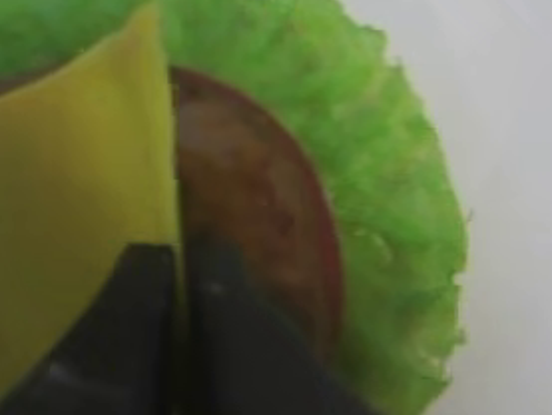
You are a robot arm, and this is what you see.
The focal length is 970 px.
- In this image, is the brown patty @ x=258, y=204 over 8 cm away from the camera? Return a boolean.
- True
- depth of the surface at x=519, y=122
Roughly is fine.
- 19 cm.
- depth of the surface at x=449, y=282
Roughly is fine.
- 18 cm.
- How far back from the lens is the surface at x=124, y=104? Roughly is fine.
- 14 cm.
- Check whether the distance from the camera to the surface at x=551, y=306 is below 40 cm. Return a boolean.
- True
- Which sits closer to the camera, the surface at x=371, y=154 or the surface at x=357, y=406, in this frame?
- The surface at x=357, y=406.
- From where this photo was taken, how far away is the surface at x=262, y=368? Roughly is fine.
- 9 cm.
